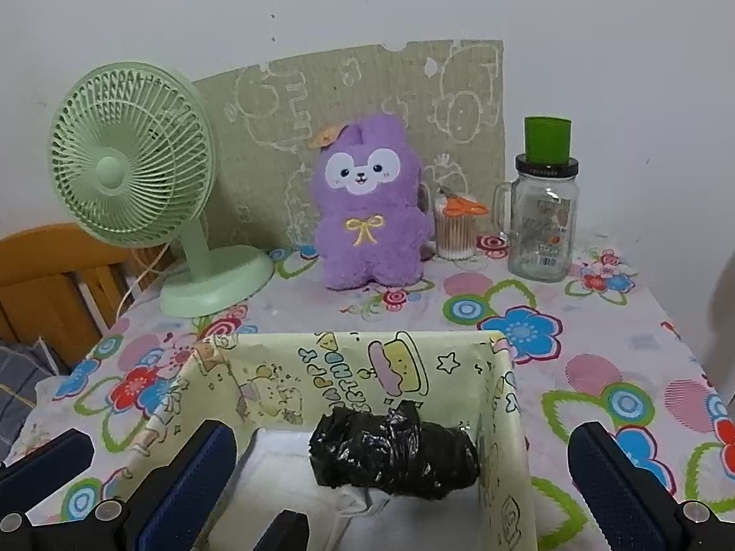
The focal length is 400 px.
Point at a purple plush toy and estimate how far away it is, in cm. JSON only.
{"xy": [369, 236], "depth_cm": 44.8}
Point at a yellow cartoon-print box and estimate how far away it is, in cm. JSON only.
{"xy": [253, 382], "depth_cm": 26.2}
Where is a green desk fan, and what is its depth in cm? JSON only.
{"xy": [130, 141], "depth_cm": 30.2}
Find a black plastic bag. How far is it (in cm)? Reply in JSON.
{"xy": [395, 454], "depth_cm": 22.1}
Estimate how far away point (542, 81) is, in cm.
45.3
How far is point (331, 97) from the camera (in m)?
0.484
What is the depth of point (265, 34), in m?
0.432
